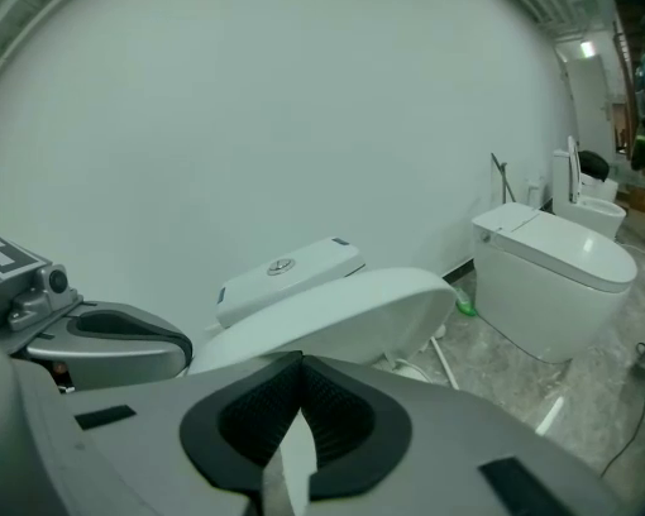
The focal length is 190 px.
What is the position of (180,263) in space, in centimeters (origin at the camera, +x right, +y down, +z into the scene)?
(-55.9, 2.1, 64.2)

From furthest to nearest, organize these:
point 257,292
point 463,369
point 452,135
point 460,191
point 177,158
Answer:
point 460,191 → point 452,135 → point 463,369 → point 177,158 → point 257,292

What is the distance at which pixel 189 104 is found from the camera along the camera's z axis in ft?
1.564

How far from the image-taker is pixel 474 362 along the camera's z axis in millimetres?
665

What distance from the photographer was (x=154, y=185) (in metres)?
0.529

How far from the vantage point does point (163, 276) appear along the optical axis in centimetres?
63.3

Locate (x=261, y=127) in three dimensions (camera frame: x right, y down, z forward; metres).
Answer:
(-0.210, -0.467, 0.585)

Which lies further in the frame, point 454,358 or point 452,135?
point 452,135

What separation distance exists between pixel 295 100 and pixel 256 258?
62.3 cm

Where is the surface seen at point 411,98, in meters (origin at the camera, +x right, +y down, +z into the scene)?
(0.418, -0.726, 0.696)

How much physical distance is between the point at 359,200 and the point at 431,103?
640mm

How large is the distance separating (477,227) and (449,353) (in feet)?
1.875

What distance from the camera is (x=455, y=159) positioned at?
2.822ft

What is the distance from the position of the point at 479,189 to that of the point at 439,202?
0.385 meters

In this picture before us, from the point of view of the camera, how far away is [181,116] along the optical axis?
48.4cm

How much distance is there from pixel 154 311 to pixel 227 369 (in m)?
0.929

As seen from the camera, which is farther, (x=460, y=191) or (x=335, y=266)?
(x=460, y=191)

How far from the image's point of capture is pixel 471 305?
89.7 centimetres

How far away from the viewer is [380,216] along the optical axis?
83.4 cm

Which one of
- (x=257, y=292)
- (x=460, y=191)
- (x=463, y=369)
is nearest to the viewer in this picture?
(x=257, y=292)

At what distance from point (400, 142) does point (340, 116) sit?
28.9cm

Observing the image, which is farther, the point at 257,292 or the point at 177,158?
the point at 177,158

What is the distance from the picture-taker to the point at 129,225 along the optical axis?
1.754 feet
